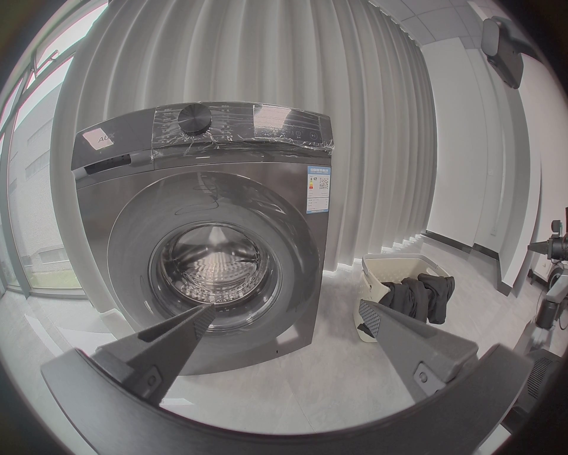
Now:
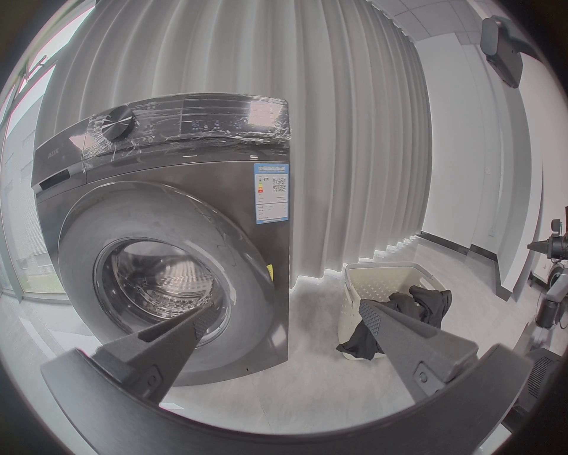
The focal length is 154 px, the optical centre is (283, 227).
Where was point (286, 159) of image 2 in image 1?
[329, 163]
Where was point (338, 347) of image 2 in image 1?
[359, 328]
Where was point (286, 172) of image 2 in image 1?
[328, 173]
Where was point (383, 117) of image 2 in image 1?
[392, 122]
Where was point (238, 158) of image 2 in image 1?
[295, 160]
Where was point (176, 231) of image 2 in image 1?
[250, 216]
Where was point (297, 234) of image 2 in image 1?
hidden
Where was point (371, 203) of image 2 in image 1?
[380, 202]
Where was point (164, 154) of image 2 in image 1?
[240, 152]
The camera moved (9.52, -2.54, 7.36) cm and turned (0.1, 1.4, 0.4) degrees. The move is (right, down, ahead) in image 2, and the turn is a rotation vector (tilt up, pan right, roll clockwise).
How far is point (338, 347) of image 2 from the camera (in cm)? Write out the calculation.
Match in image 1: (359, 328)
Lens distortion: too large to triangulate
Depth by eye ≈ 41.4 cm
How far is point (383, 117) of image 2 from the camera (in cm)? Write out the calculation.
Match in image 1: (392, 122)
Lens distortion: too large to triangulate
Depth by eye ≈ 87.9 cm
